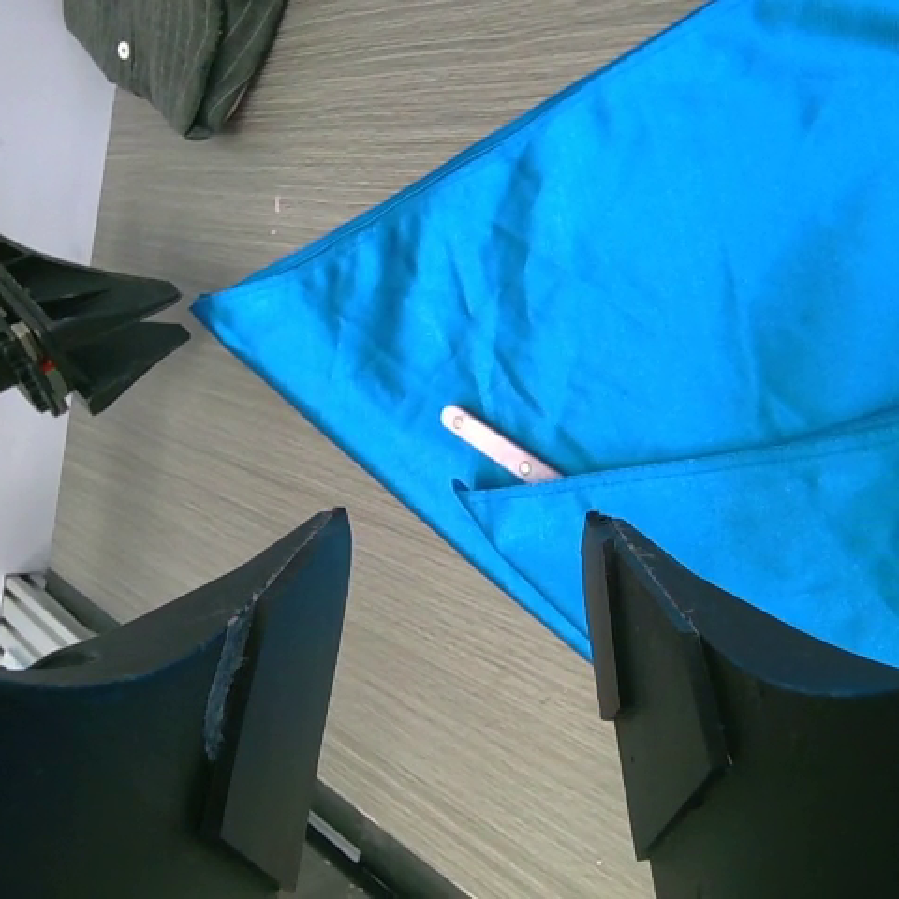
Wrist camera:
Operator: Before grasping the cloth at <750, 281>, does the gripper need to go left? True or false?
Robot: false
